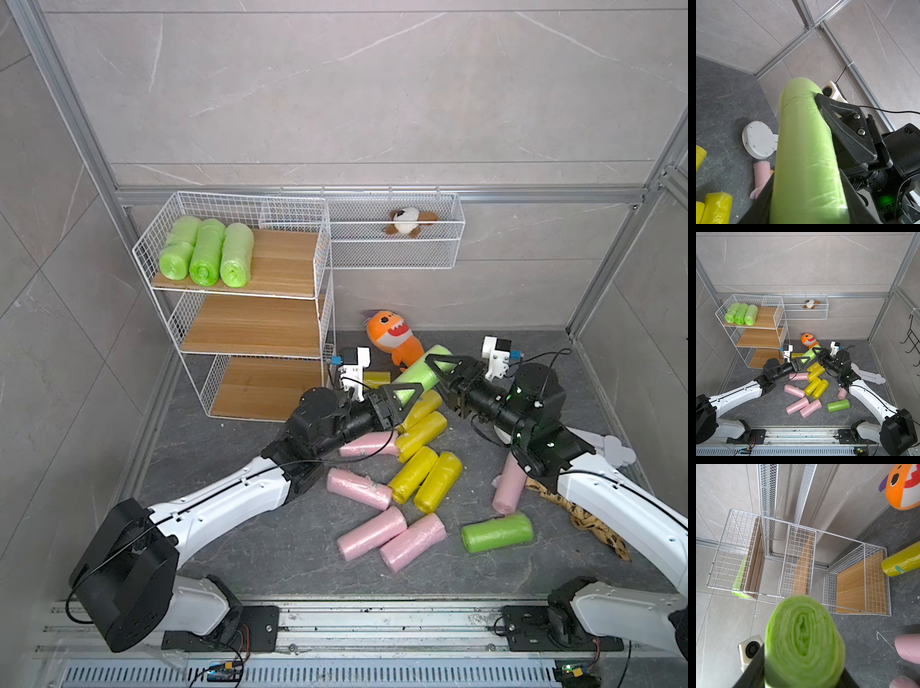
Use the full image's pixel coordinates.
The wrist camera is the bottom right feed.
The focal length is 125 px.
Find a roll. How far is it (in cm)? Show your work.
Pixel: (803, 638)
Opposite edges: (765, 641), (843, 641)
Size in the image = 843 − 765 = 78 px
True size ≈ 4.3 cm
Depth = focal length × true size / size in the image = 125 × 4.3 / 78 = 6.9 cm
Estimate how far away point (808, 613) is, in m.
0.076
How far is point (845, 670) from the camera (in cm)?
6.6
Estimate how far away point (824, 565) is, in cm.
87.4
